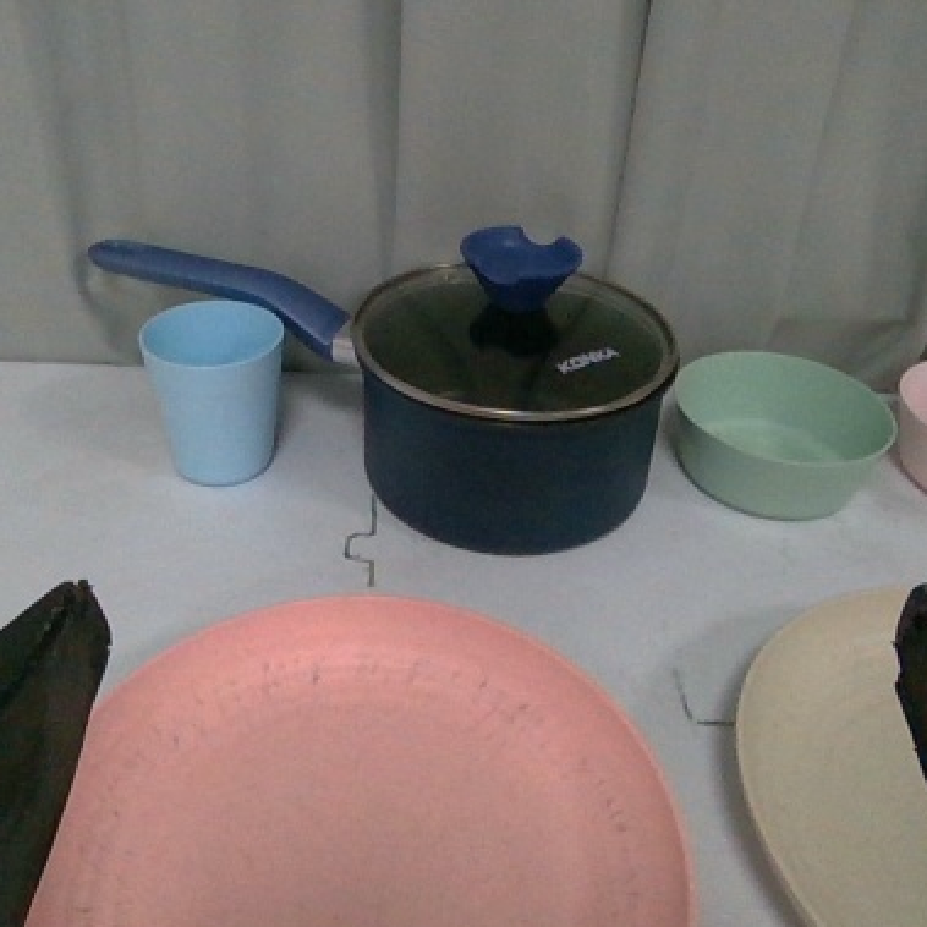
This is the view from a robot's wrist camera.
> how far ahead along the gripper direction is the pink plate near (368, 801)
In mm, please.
166 millimetres
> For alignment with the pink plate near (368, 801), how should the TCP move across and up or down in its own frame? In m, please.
0.017 metres to the left, 0.254 metres down
